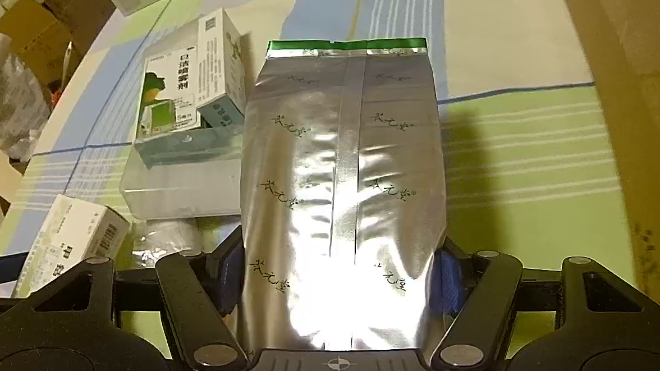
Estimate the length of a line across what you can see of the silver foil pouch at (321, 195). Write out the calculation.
Real size: about 6.3 cm
Endpoints: (240, 195), (446, 195)
Size in pixels = 446 - 240 = 206 px
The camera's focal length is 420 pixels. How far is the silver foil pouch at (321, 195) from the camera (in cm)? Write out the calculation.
Depth = focal length * real size / size in pixels = 420 * 6.3 / 206 = 12.8 cm
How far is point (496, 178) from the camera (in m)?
0.21
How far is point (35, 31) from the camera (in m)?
0.95
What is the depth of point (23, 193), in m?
0.38
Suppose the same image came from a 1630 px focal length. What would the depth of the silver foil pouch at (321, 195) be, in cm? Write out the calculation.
Depth = focal length * real size / size in pixels = 1630 * 6.3 / 206 = 49.8 cm
